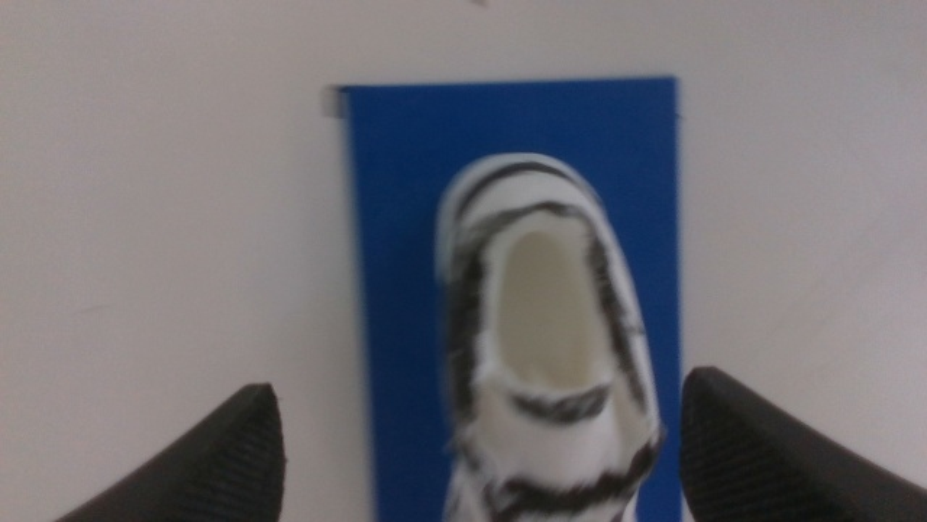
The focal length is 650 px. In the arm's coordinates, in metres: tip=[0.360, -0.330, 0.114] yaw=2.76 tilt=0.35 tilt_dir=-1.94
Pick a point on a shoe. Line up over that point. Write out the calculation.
Shoe: pixel (558, 432)
Going straight down, the gripper lands at: (483, 403)
Error right in the image ≈ 0.016 m
Error up in the image ≈ -0.007 m
Image right, in the arm's axes = (cos(yaw), sin(yaw)) = (cos(2.76), sin(2.76)) = (-0.928, 0.372)
Image up, in the arm's axes = (-sin(yaw), cos(yaw)) = (-0.372, -0.928)
Move = error right × image right + error up × image up = 0.016 × (-0.928, 0.372) + (-0.007) × (-0.372, -0.928) = (-0.012, 0.012) m
New position = tip + move = (0.360, -0.330) + (-0.012, 0.012) = (0.348, -0.318) m
Distance to move = √((-0.012)² + 0.012²) = 0.017 m
Lined up before the move (within 0.02 m)? 0.017 < 0.02, so yes
